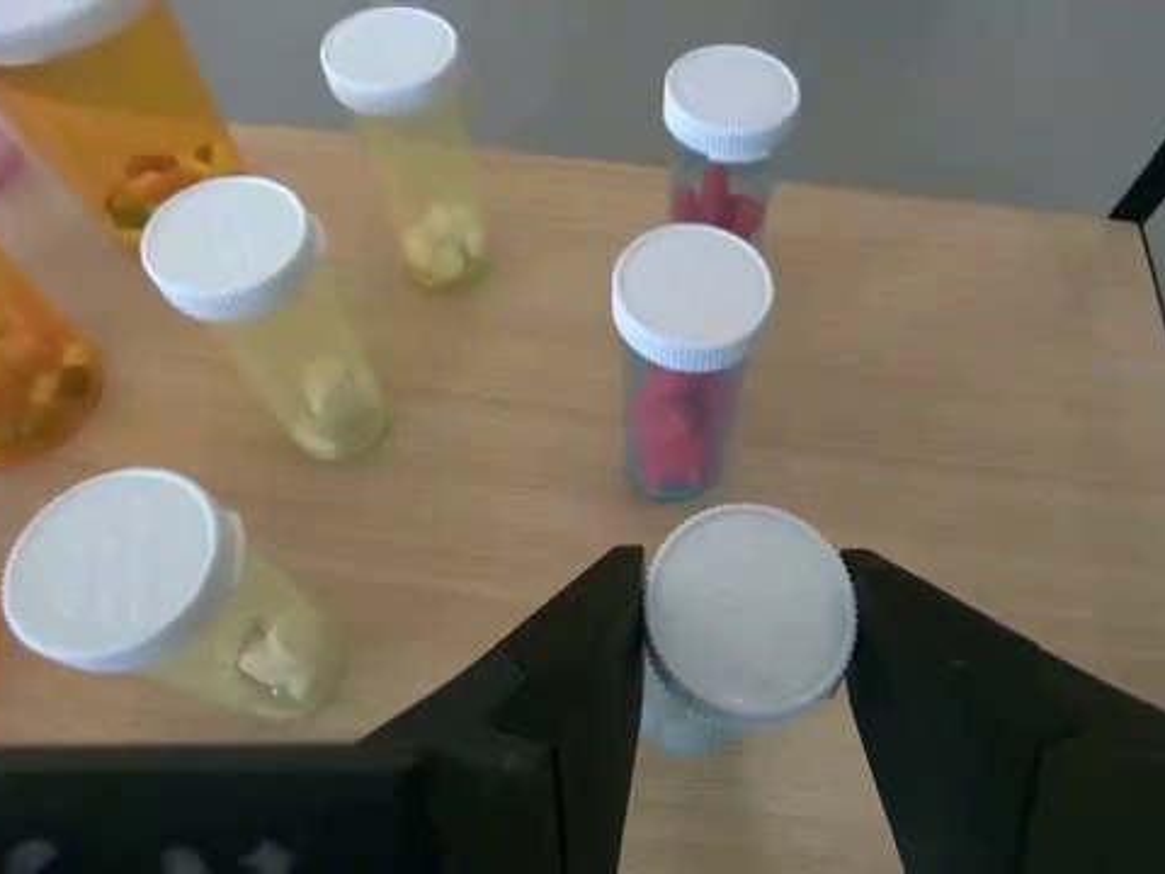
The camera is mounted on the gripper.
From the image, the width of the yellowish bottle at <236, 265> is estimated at 24 millimetres.
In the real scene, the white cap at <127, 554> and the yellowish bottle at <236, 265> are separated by 49 millimetres, point to point.
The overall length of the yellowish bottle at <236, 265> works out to 62 millimetres.
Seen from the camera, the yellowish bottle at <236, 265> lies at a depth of 124 millimetres.
